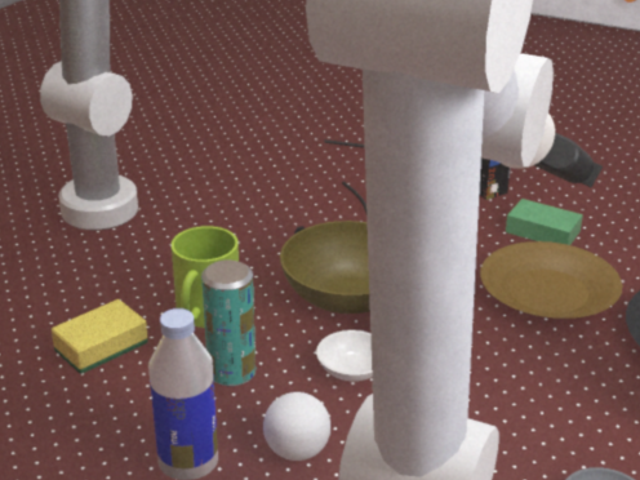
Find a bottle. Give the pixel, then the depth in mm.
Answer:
(183,400), 1005 mm

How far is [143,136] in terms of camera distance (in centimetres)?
170.3

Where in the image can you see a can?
(230, 321)

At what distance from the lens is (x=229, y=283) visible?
1112 mm

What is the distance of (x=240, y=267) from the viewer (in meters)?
1.137

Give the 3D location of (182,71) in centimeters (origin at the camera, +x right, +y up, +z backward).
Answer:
(-24.1, 29.5, -192.1)

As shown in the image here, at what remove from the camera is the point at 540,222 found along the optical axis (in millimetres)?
1429

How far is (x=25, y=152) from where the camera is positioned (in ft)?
5.422

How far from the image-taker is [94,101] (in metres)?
1.363

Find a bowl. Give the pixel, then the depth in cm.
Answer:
(330, 266), 136.7 cm

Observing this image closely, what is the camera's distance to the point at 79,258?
1399 millimetres

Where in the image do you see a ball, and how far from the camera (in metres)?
[297, 426], 1.044 metres

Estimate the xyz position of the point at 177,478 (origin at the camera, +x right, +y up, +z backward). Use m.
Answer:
(-0.139, -0.232, -1.057)

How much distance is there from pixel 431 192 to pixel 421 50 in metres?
0.100

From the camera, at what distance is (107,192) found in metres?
1.458

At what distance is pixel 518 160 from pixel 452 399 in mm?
236

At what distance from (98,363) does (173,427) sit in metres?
0.216
